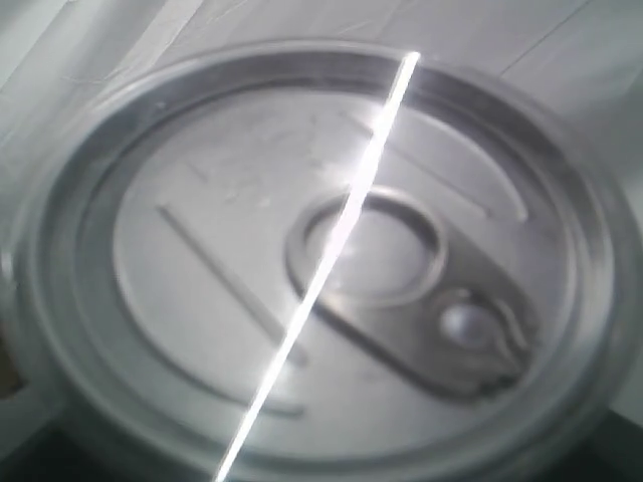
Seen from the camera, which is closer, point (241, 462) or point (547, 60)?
point (241, 462)

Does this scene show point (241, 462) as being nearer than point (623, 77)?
Yes

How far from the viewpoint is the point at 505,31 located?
1.696 ft

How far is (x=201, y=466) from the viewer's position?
6.0 centimetres

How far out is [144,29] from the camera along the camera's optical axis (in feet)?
2.427

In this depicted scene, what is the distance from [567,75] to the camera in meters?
0.482

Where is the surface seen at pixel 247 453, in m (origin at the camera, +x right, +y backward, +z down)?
(-0.009, -0.065, 0.030)

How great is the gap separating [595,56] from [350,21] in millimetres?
273

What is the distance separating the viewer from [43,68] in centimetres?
79.4

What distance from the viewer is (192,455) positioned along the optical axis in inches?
2.48

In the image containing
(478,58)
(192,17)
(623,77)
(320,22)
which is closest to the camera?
(623,77)

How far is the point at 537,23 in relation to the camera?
50.5 centimetres

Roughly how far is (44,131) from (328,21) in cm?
46.4

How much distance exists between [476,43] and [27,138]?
2.171ft

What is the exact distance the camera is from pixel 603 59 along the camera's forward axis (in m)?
0.470

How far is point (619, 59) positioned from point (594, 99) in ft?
0.139

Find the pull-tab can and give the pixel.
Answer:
[332,261]

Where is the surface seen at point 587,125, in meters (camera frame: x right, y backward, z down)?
(0.249, -0.466, -0.089)
